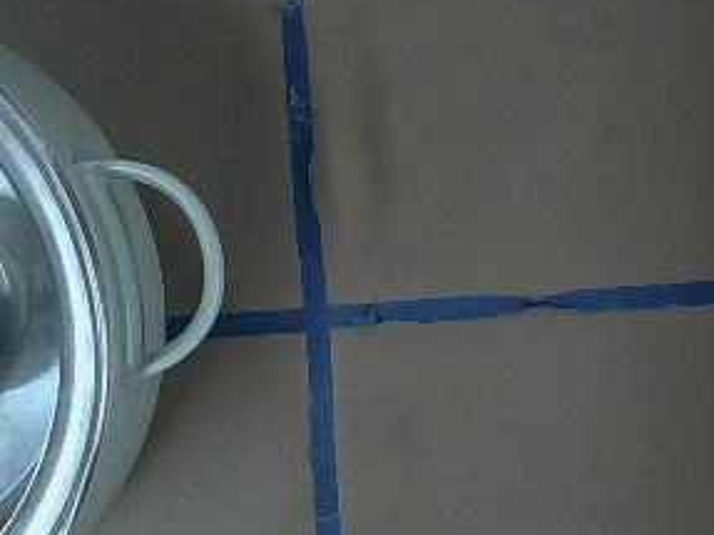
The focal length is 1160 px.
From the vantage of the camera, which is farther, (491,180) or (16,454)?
(491,180)

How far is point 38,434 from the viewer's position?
1.437 ft

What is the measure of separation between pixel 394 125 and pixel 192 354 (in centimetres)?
12.7

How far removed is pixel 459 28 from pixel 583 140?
6.9cm

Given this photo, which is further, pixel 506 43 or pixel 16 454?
pixel 506 43

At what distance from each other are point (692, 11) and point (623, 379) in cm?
15.3

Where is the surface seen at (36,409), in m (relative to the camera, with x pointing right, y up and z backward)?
(-0.124, -0.055, -0.440)

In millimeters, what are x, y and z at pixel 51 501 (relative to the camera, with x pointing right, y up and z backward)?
(-96, -73, -357)

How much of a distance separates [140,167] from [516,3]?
19.6 centimetres

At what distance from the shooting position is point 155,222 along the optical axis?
0.478 m

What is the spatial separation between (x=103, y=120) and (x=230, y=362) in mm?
115

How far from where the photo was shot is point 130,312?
36.9cm

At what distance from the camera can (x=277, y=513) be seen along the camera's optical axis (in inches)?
19.22

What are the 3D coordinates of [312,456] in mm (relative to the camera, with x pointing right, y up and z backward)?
(-19, -79, -488)

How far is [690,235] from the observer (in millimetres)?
490

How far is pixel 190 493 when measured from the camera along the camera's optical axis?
48.6 centimetres

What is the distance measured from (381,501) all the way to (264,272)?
10.8 centimetres

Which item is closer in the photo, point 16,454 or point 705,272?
point 16,454

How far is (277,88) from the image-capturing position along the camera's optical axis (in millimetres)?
480

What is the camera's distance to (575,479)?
1.617ft

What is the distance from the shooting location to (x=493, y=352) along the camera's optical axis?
489 millimetres
